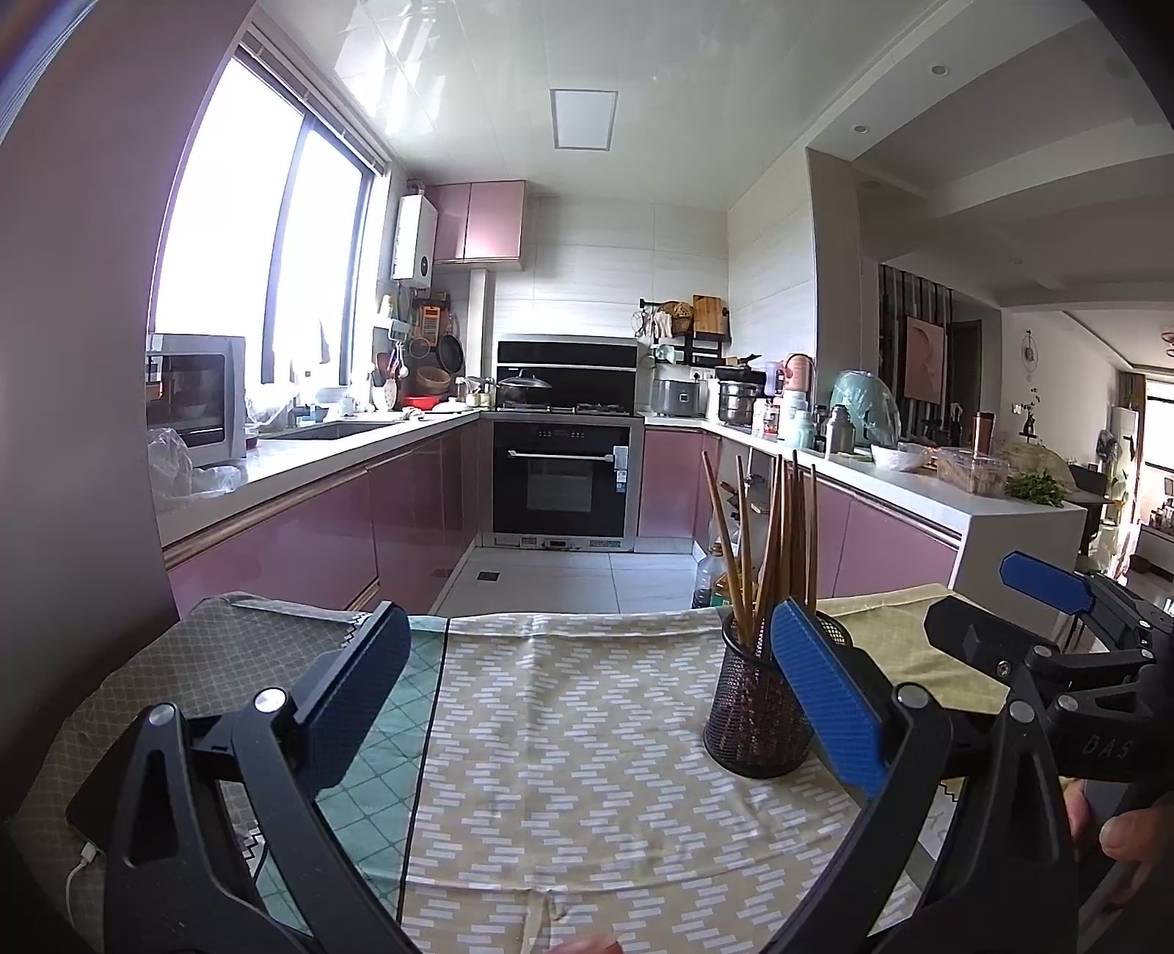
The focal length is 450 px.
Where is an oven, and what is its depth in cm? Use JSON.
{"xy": [564, 481], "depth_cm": 254.5}
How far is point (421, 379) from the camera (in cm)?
264.7
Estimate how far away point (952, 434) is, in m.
2.189
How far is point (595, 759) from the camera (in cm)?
26.6
